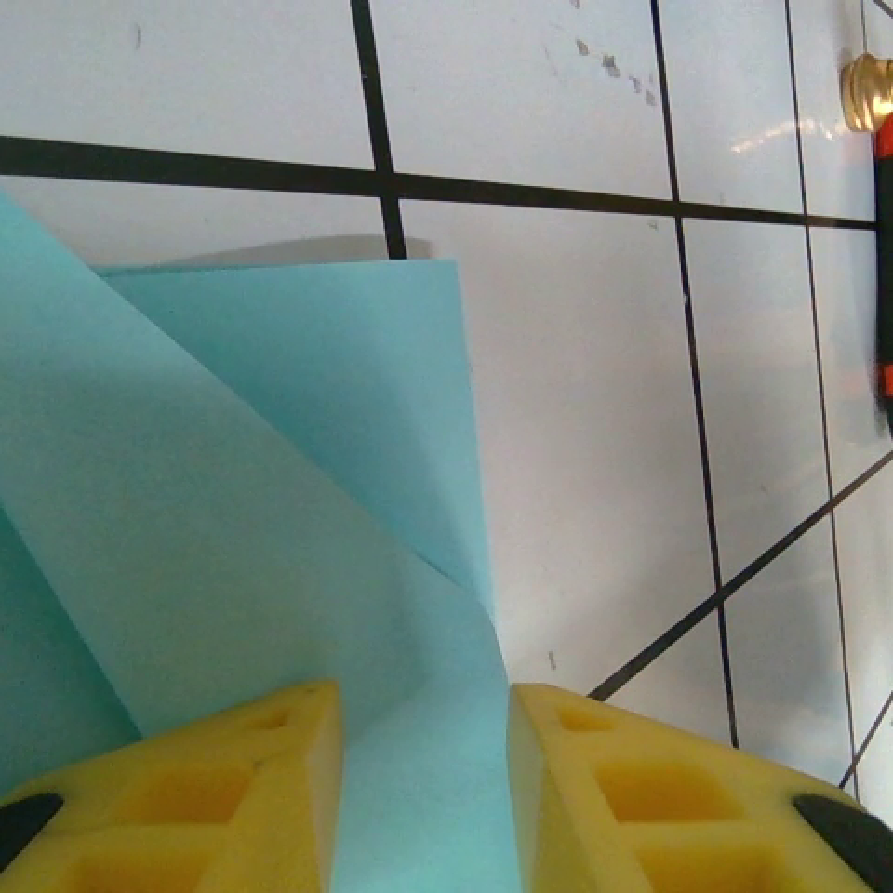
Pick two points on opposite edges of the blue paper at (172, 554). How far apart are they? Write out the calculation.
Physical size ≈ 3.1 cm
Endpoints: (91, 649), (276, 433)
Apparent size = sqrt((276 - 91)^2 + (649 - 433)^2) = 284 px
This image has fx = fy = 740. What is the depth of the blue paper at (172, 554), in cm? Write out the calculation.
Distance from the camera = focal length * physical size / apparent size = 740 * 3.1 / 284 = 8.1 cm
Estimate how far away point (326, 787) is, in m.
0.083
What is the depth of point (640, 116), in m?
0.170
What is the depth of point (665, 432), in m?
0.174
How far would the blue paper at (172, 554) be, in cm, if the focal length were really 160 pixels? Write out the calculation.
Distance from the camera = focal length * physical size / apparent size = 160 * 3.1 / 284 = 1.7 cm
